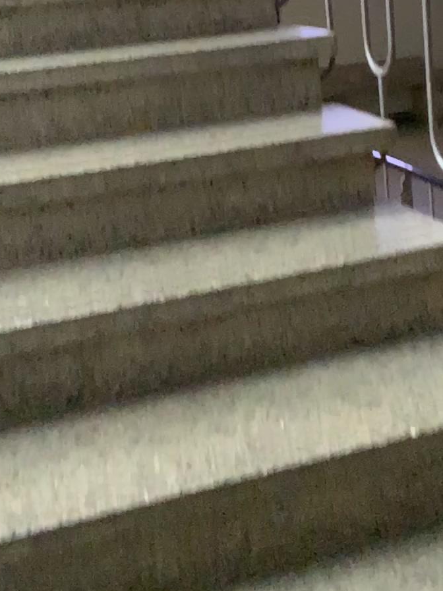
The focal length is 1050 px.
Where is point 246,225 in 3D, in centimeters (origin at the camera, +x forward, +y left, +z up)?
(193, -5, 13)

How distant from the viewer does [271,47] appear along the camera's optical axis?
7.06 ft

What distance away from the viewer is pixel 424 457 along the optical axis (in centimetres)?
145

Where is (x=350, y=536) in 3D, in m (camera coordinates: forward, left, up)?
(1.48, -0.18, -0.33)

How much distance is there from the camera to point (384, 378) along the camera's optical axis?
167 centimetres

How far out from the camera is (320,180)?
1.93 meters

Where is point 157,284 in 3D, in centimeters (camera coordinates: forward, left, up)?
(174, 11, 2)

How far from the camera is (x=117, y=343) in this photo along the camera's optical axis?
1.62m

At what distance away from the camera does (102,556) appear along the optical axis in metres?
1.36

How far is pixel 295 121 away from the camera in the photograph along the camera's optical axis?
2.11m

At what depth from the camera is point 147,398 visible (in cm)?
167

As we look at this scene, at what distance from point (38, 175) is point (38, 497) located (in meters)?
0.68

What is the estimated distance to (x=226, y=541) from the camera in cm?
142
